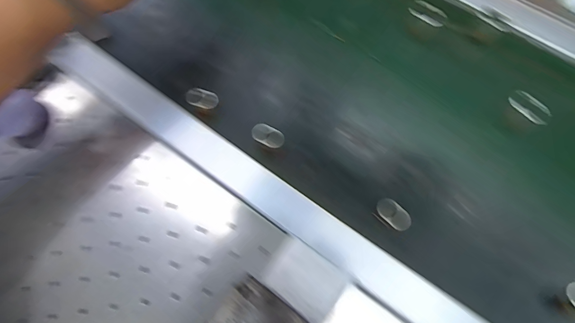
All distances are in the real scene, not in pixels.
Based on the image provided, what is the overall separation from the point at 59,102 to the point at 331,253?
0.397 m

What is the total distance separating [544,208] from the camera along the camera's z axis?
39.5cm

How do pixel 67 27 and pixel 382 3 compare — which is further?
pixel 382 3

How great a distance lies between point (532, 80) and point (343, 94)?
22.9 cm

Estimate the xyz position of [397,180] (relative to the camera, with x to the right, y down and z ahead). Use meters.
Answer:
(0.157, 0.027, 0.493)

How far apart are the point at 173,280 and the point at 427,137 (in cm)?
37.1

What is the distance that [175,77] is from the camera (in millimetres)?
462

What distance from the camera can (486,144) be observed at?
44.9cm

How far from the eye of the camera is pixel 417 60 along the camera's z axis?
18.06 inches

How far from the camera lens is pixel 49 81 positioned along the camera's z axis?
40.6 centimetres

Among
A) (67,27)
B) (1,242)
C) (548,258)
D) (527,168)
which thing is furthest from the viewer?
(527,168)

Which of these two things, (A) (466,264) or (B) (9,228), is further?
(A) (466,264)

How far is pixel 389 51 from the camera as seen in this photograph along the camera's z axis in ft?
1.499

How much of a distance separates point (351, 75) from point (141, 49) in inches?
10.79

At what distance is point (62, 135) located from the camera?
0.379 m

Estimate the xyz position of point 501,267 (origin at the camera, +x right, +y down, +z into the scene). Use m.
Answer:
(0.251, 0.124, 0.403)

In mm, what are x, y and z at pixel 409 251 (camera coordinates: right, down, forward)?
(166, 123, 470)

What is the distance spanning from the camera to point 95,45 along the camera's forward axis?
41.1 cm

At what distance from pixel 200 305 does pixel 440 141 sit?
368mm

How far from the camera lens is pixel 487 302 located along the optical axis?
39.7cm

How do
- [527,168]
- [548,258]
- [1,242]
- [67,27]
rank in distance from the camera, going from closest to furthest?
[67,27], [1,242], [548,258], [527,168]

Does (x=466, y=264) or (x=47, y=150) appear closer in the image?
(x=47, y=150)

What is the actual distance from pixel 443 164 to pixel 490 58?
0.145 meters
